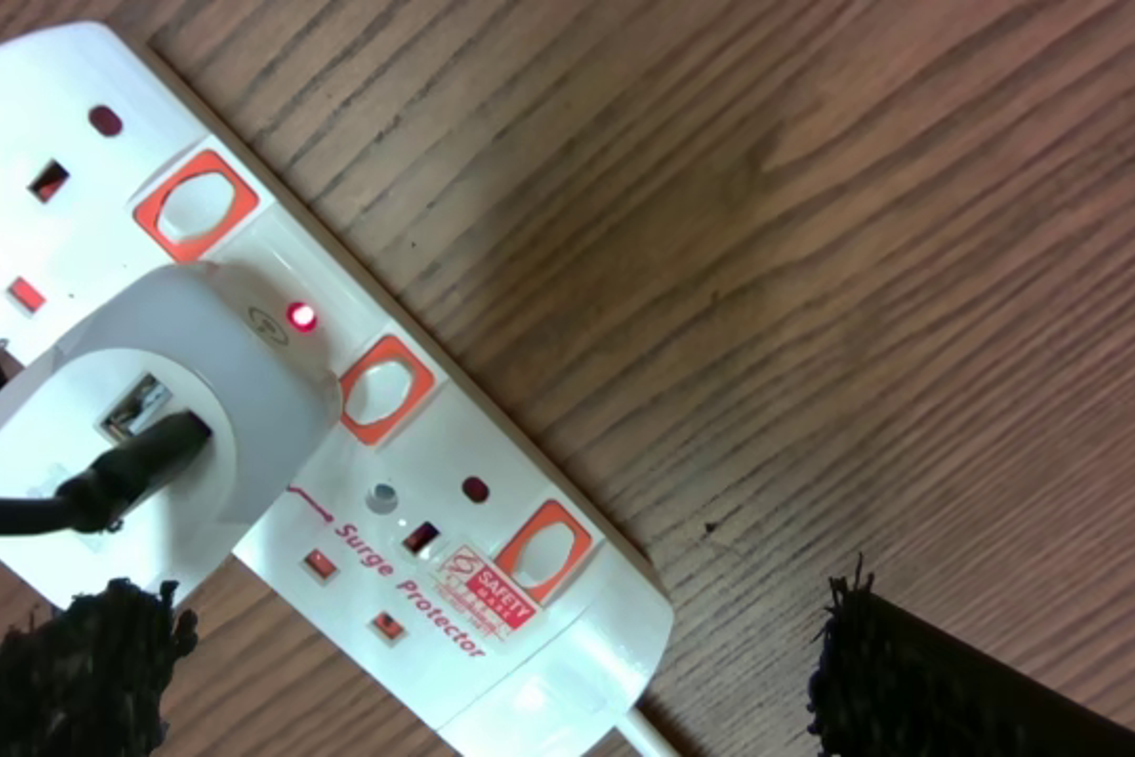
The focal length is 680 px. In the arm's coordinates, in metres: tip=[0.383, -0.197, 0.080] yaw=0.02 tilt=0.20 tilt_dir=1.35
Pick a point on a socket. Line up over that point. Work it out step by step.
Socket: pixel (490, 535)
Where the gripper would land: (490, 461)
Gap right in the picture ~ 0.000 m
Gap up in the picture ~ -0.017 m
Picture right, in the arm's axes = (cos(yaw), sin(yaw)) = (cos(0.02), sin(0.02)) = (1.000, 0.020)
Picture up, in the arm's axes = (-sin(yaw), cos(yaw)) = (-0.020, 1.000)
Move = gap right * picture right + gap up * picture up = 0.000 * (1.000, 0.020) + (-0.017) * (-0.020, 1.000) = (0.000, -0.017) m
Target = tip + move = (0.383, -0.197) + (0.000, -0.017) = (0.383, -0.214) m
Length of the move = sqrt(0.000**2 + (-0.017)**2) = 0.017 m
Lined up to begin with (within 0.02 m)? 0.017 < 0.02, so yes
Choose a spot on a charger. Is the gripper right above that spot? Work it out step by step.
Charger: pixel (131, 455)
Where the gripper would land: (490, 461)
Gap right in the picture ~ -0.054 m
Gap up in the picture ~ 0.021 m
Picture right, in the arm's axes = (cos(yaw), sin(yaw)) = (cos(0.02), sin(0.02)) = (1.000, 0.020)
Picture up, in the arm's axes = (-sin(yaw), cos(yaw)) = (-0.020, 1.000)
Move = gap right * picture right + gap up * picture up = -0.054 * (1.000, 0.020) + 0.021 * (-0.020, 1.000) = (-0.054, 0.020) m
Target = tip + move = (0.383, -0.197) + (-0.054, 0.020) = (0.329, -0.177) m
Length of the move = sqrt((-0.054)**2 + 0.020**2) = 0.058 m
Lined up (within 0.02 m)? 0.058 >= 0.02, so no
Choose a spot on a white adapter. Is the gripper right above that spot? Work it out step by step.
White adapter: pixel (87, 411)
Where the gripper would land: (490, 461)
Gap right in the picture ~ -0.071 m
Gap up in the picture ~ 0.022 m
Picture right, in the arm's axes = (cos(yaw), sin(yaw)) = (cos(0.02), sin(0.02)) = (1.000, 0.020)
Picture up, in the arm's axes = (-sin(yaw), cos(yaw)) = (-0.020, 1.000)
Move = gap right * picture right + gap up * picture up = -0.071 * (1.000, 0.020) + 0.022 * (-0.020, 1.000) = (-0.071, 0.021) m
Target = tip + move = (0.383, -0.197) + (-0.071, 0.021) = (0.312, -0.176) m
Length of the move = sqrt((-0.071)**2 + 0.021**2) = 0.074 m
Lined up (within 0.02 m)? 0.074 >= 0.02, so no
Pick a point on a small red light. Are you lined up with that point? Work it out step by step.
Small red light: pixel (301, 318)
Where the gripper would land: (490, 461)
Gap right in the picture ~ -0.041 m
Gap up in the picture ~ 0.034 m
Picture right, in the arm's axes = (cos(yaw), sin(yaw)) = (cos(0.02), sin(0.02)) = (1.000, 0.020)
Picture up, in the arm's axes = (-sin(yaw), cos(yaw)) = (-0.020, 1.000)
Move = gap right * picture right + gap up * picture up = -0.041 * (1.000, 0.020) + 0.034 * (-0.020, 1.000) = (-0.042, 0.033) m
Target = tip + move = (0.383, -0.197) + (-0.042, 0.033) = (0.341, -0.164) m
Length of the move = sqrt((-0.042)**2 + 0.033**2) = 0.053 m
Lined up (within 0.02 m)? 0.053 >= 0.02, so no
